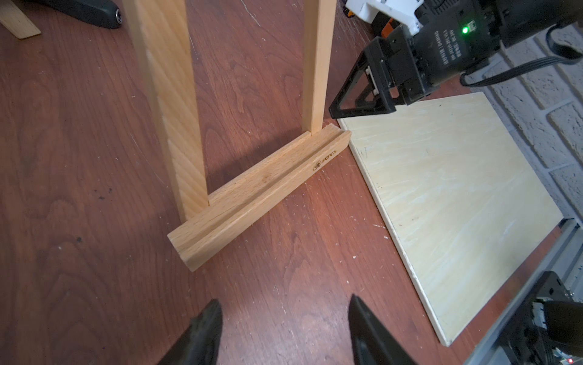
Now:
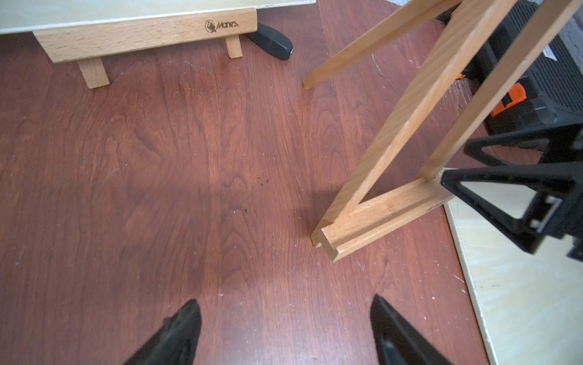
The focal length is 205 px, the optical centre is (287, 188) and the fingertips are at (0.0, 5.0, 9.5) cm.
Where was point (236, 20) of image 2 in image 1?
out of view
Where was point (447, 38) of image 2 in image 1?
out of view
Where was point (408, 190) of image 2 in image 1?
[290, 151]
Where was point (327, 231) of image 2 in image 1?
[177, 234]
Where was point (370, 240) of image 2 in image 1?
[238, 226]
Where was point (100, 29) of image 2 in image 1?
out of view
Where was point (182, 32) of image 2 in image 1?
out of view
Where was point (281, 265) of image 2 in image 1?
[149, 292]
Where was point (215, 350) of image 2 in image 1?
out of view
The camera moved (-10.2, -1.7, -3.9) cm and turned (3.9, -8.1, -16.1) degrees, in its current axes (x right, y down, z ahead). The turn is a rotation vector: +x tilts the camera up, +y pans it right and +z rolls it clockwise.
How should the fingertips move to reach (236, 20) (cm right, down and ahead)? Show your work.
In image 1: out of view, so can't triangulate
Depth by eye: about 23.0 cm
Right of the camera: about -5.7 cm
Down from the camera: about -17.7 cm
Offset = (right, down, depth) - fingertips = (-5.7, -17.7, 23.0) - (0.0, 5.0, 9.5) = (-5.7, -22.7, 13.5) cm
Between the fingers? no
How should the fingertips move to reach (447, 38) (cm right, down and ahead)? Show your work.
In image 1: out of view, so can't triangulate
Depth by eye: about 11.7 cm
Right of the camera: about 9.2 cm
Down from the camera: about -8.1 cm
Offset = (right, down, depth) - fingertips = (9.2, -8.1, 11.7) - (0.0, 5.0, 9.5) = (9.2, -13.1, 2.2) cm
Between the fingers? no
